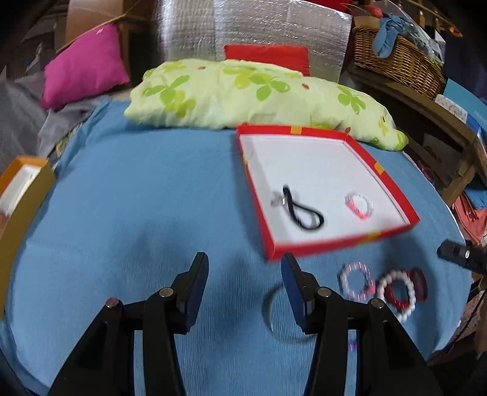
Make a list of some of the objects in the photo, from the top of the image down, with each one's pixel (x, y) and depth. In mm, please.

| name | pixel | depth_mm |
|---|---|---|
| red cushion | [294, 57] | 659 |
| green floral pillow | [191, 92] | 323 |
| red and white box | [320, 168] | 297 |
| black hair tie | [287, 199] | 226 |

